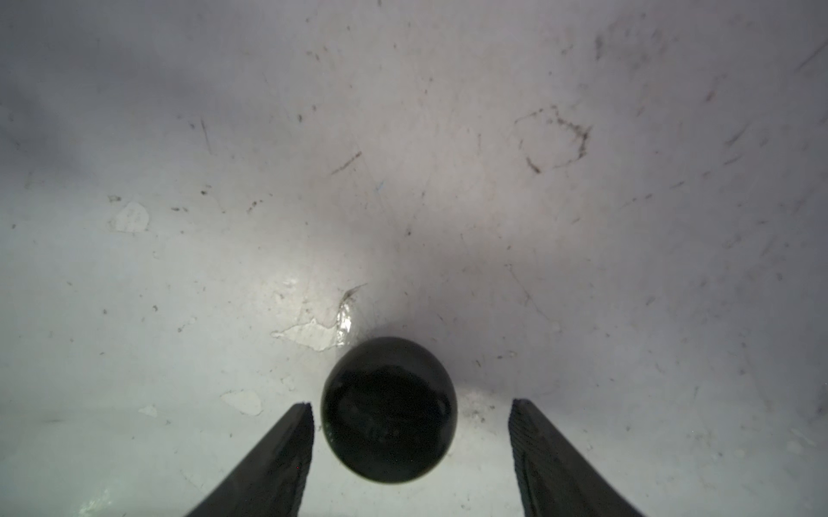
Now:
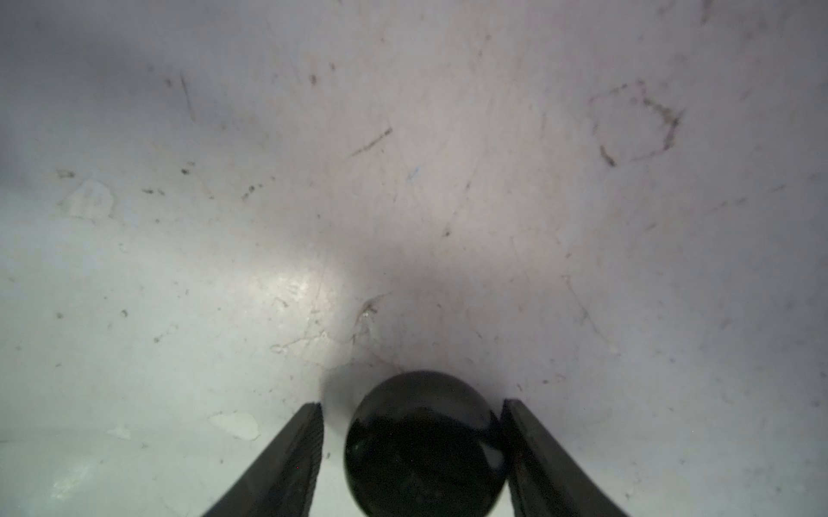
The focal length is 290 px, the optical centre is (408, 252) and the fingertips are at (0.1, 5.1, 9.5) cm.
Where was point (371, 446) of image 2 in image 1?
[343, 398]
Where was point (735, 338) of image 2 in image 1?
[659, 314]
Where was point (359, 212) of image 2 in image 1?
[338, 219]
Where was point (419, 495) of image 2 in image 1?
[380, 437]
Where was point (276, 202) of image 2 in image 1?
[273, 214]
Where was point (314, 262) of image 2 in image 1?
[304, 261]
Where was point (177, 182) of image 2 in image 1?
[198, 200]
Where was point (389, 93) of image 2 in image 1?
[357, 125]
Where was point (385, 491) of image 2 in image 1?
[353, 437]
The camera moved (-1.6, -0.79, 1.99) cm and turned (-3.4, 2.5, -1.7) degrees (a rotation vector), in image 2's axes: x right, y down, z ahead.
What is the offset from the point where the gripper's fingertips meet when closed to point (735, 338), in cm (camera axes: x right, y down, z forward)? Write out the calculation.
In image 1: (659, 314)
Lens distortion: small
Without the rotation = (659, 314) rotated by (3.4, -2.5, 1.7) degrees = (633, 301)
Disparity in x = 633 - 735 = -102 px
Pixels from centre = 633 - 408 = 225 px
Depth = (focal length * move right - pixels from centre * move ahead) / disparity = (290 * (-1.6) - 225 * 1.99) / (-102) = (-464 - 447.75) / (-102) = -911.75 / (-102) = 8.9 cm
Right of the camera ≈ 10.1 cm
Down from the camera ≈ 2.5 cm
From the fingertips = (right, down, depth) - fingertips = (10.1, 2.5, 8.9) - (0.1, 5.1, 9.5) = (10.0, -2.6, -0.6) cm
Would the fingertips close on that exact spot? no
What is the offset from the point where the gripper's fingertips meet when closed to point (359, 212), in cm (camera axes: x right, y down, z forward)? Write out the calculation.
In image 1: (338, 219)
Lens distortion: small
Without the rotation = (338, 219) rotated by (3.4, -2.5, 1.7) degrees = (325, 199)
Disparity in x = 325 - 359 = -34 px
Pixels from centre = 325 - 408 = -83 px
Depth = (focal length * move right - pixels from centre * move ahead) / disparity = (290 * (-1.6) - (-83) * 1.99) / (-34) = (-464 - (-165.17)) / (-34) = -298.83 / (-34) = 8.8 cm
Right of the camera = (x - centre x) * depth / focal length = (359 - 408) * 8.8 / 290 = -1.5 cm
Down from the camera = (y - centre y) * depth / focal length = (212 - 252) * 8.8 / 290 = -1.2 cm
From the fingertips = (right, down, depth) - fingertips = (-1.5, -1.2, 8.8) - (0.1, 5.1, 9.5) = (-1.6, -6.3, -0.7) cm
Would the fingertips close on that exact spot? no
